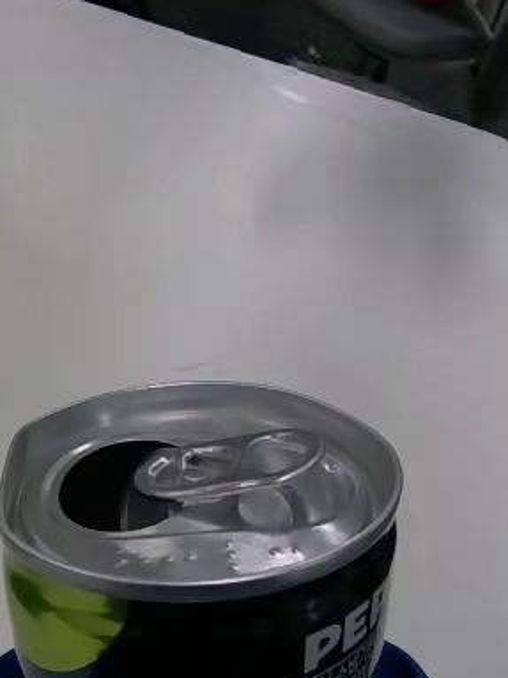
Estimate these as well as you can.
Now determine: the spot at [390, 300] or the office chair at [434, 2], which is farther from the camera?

the office chair at [434, 2]

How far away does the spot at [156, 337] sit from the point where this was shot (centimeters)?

40.3 centimeters

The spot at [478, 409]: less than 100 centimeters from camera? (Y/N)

Y

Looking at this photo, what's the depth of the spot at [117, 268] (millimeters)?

440 millimeters

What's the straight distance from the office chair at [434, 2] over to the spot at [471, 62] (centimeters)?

26.1 centimeters

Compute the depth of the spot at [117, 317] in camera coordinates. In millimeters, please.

406 millimeters

